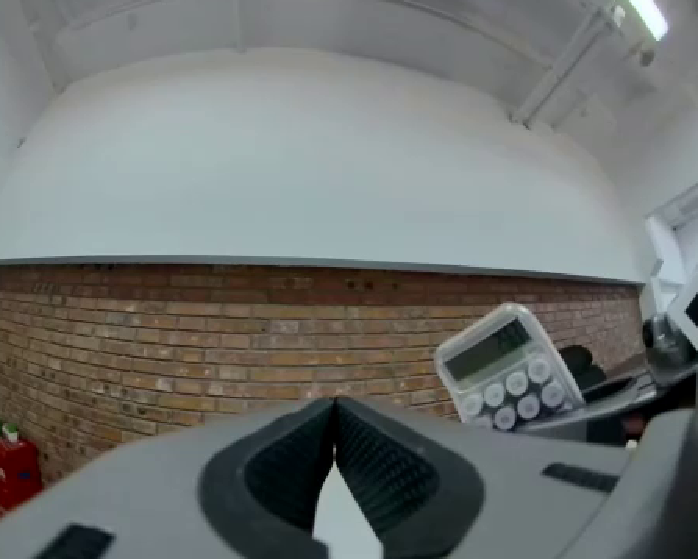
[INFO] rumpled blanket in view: Nope
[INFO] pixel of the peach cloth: Peach cloth not found
